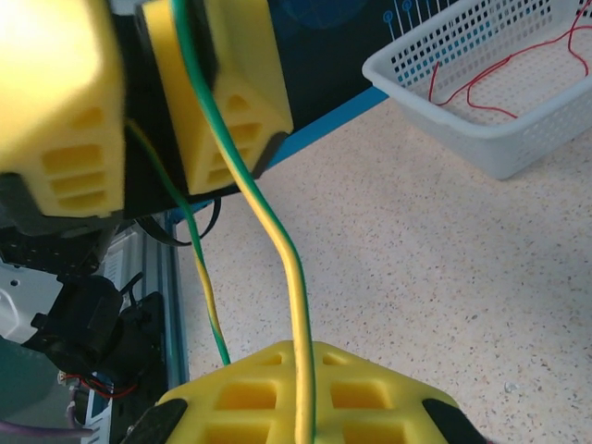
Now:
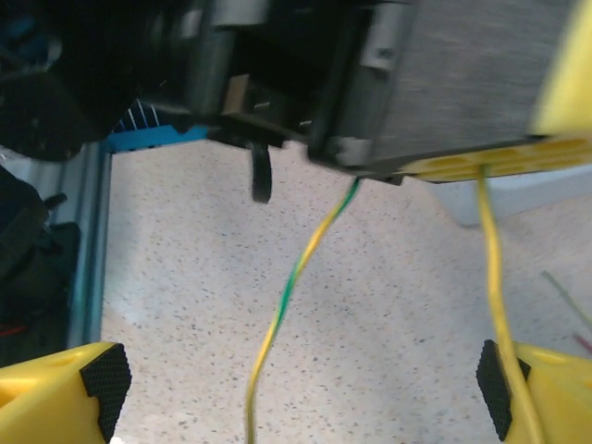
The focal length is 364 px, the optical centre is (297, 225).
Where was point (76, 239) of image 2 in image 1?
[160, 304]
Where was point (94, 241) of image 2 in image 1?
[174, 303]
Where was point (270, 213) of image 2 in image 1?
[307, 232]
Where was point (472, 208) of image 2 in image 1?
[498, 160]
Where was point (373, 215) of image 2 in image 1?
[404, 202]
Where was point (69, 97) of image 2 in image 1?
moved
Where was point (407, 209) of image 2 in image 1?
[438, 183]
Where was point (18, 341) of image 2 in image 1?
[135, 398]
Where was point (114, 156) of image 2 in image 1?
[177, 225]
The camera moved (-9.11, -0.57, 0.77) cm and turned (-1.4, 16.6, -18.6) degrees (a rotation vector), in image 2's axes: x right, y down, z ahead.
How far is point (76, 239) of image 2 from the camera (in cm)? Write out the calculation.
Same point in image 1: (160, 304)
Lens distortion: small
With the camera's turn undone = (160, 304) rotated by (1.4, -16.6, 18.6) degrees = (2, 233)
Parallax in x = 2 − 76 = -74 px
Pixels from centre = 2 − 297 = -295 px
Depth = (focal length × move right − pixels from centre × move ahead) / parallax = (364 × (-9.11) − (-295) × 0.77) / (-74) = (-3316.04 − (-227.15)) / (-74) = -3088.89 / (-74) = 41.7 cm
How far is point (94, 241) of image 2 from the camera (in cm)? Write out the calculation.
Same point in image 1: (174, 303)
Lens distortion: small
With the camera's turn undone = (174, 303) rotated by (1.4, -16.6, 18.6) degrees = (20, 237)
Parallax in x = 20 − 94 = -74 px
Pixels from centre = 20 − 297 = -277 px
Depth = (focal length × move right − pixels from centre × move ahead) / parallax = (364 × (-9.11) − (-277) × 0.77) / (-74) = (-3316.04 − (-213.29)) / (-74) = -3102.75 / (-74) = 41.9 cm
